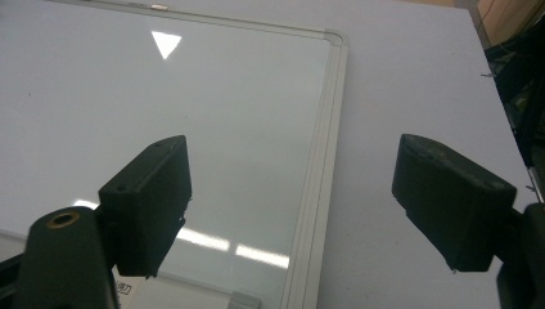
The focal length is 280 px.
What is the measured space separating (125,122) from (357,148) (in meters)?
0.171

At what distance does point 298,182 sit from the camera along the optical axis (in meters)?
0.179

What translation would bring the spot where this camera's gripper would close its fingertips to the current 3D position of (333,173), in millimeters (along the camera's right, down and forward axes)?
(32, 6, 74)

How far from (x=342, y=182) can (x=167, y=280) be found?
0.384 ft

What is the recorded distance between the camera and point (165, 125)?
8.05 inches

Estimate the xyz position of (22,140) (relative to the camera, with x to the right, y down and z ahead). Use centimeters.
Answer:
(-17.4, -0.9, 19.3)

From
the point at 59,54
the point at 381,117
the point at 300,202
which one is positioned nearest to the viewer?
the point at 300,202

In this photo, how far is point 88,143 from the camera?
19.3cm

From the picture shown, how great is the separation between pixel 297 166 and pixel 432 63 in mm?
176

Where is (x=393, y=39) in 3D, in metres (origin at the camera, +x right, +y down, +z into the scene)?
(0.123, -0.116, 0.280)

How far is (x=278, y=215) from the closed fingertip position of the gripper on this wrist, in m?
0.061

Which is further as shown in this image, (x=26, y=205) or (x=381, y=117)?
(x=381, y=117)

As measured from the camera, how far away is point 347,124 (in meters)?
0.212

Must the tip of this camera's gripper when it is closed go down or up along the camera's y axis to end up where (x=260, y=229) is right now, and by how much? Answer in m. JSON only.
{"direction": "down", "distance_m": 0.037}

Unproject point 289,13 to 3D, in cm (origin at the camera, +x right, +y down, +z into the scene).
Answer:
(2.0, -15.4, 30.6)

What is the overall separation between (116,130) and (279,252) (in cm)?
14.5

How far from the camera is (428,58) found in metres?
0.262

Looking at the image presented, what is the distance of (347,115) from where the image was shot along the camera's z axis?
21.8 centimetres

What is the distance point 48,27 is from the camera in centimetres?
27.6

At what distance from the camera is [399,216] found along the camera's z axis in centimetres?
17.0

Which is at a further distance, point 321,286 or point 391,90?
point 391,90

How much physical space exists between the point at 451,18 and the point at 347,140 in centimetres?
22.3

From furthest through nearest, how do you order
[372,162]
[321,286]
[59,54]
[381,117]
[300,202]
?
[59,54], [381,117], [372,162], [300,202], [321,286]

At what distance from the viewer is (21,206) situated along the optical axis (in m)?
0.165

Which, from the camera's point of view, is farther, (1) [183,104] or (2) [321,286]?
(1) [183,104]

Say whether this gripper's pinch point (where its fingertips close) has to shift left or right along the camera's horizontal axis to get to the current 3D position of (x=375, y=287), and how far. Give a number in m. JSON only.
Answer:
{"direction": "right", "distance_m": 0.046}

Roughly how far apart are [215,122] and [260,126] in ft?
0.110
